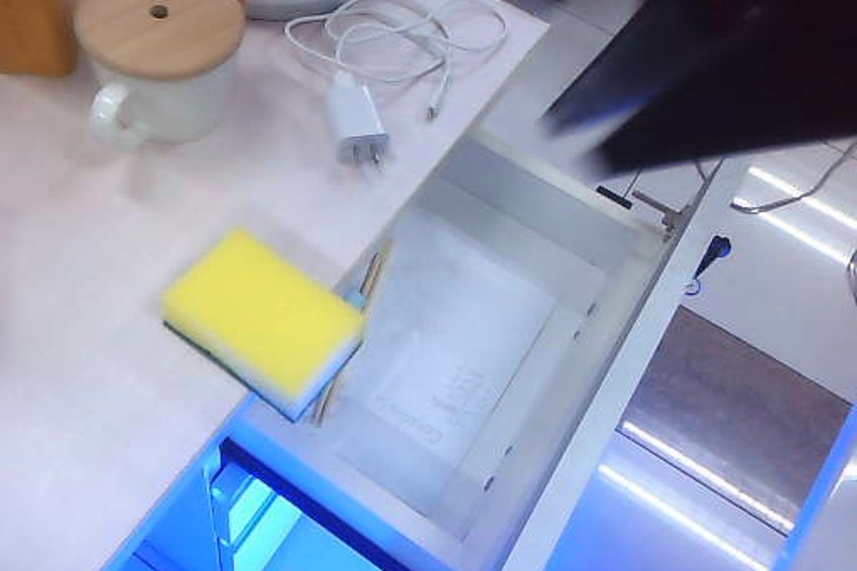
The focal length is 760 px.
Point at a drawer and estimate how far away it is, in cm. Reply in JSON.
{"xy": [526, 300], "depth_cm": 69.8}
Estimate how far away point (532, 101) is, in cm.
169.2
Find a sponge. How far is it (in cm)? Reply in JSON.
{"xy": [268, 322], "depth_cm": 43.6}
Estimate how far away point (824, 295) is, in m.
1.492
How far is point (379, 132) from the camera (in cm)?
52.6
